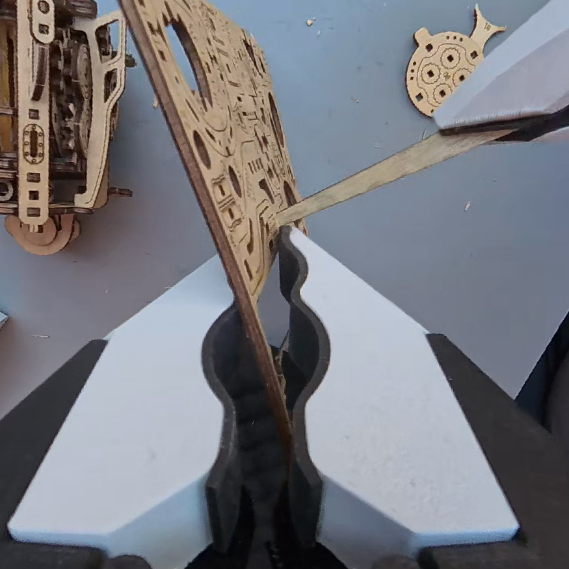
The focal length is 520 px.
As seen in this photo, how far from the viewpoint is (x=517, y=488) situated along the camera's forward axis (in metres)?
0.069

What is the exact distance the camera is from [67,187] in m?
0.217

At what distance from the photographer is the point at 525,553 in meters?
0.062

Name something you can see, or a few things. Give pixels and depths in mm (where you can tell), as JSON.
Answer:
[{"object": "thin stick", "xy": [383, 170], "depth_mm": 144}, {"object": "wooden sheet", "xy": [211, 93]}]

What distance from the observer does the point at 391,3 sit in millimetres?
260

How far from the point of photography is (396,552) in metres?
0.064

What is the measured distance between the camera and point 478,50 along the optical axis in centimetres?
26.7

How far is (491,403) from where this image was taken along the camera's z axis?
83mm

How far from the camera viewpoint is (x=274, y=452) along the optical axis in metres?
0.171
